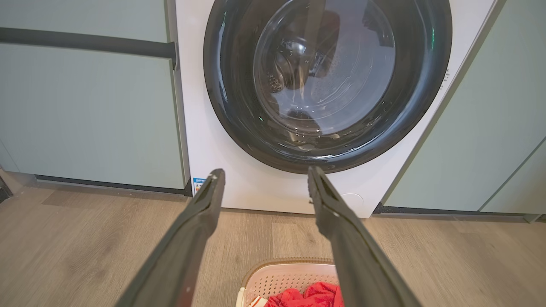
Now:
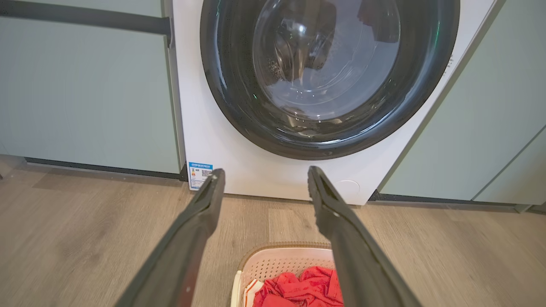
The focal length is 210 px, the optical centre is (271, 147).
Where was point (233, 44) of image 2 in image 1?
[234, 66]
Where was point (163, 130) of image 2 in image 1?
[168, 147]
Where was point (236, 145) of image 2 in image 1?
[239, 160]
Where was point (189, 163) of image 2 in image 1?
[193, 179]
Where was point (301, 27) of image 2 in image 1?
[300, 46]
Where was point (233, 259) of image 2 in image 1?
[237, 275]
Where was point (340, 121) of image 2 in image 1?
[338, 136]
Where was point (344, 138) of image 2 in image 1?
[345, 151]
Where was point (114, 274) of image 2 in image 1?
[119, 291]
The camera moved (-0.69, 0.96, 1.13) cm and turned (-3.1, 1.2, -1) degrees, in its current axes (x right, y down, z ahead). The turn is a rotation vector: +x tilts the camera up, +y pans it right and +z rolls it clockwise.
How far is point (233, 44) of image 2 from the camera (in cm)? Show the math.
In image 1: (234, 66)
Lens distortion: small
With the camera's turn undone = (234, 66) rotated by (3.1, -1.2, 1) degrees = (230, 52)
Disparity in y = 52 - 44 = 8 px, too small to triangulate
Depth by eye ≈ 39.8 cm
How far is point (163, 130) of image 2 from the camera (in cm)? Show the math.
In image 1: (168, 147)
Lens distortion: small
With the camera's turn undone = (168, 147) rotated by (3.1, -1.2, 1) degrees = (162, 134)
Disparity in y = 134 - 130 = 4 px, too small to triangulate
Depth by eye ≈ 53.8 cm
